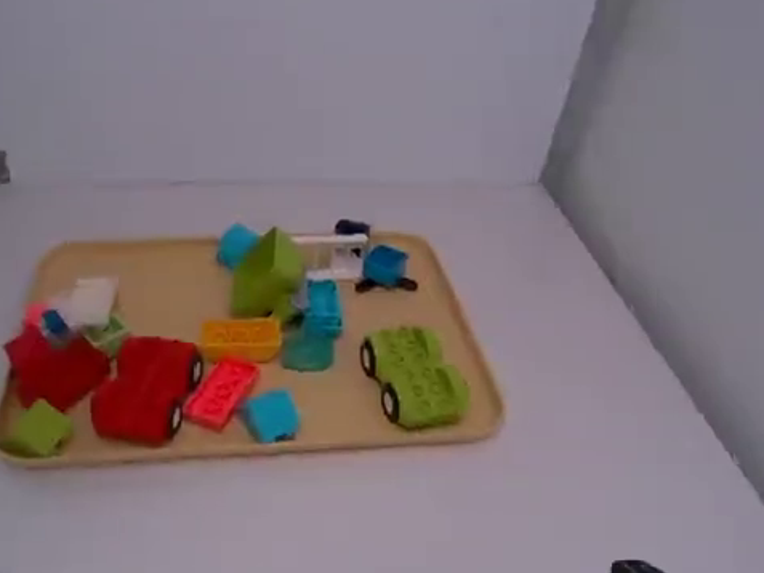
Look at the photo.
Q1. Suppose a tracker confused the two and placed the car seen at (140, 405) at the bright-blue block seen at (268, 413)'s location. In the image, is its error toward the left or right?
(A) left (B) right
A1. B

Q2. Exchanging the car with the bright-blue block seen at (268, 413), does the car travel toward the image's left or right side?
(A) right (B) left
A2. A

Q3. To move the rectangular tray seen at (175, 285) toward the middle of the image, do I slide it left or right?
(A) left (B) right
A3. B

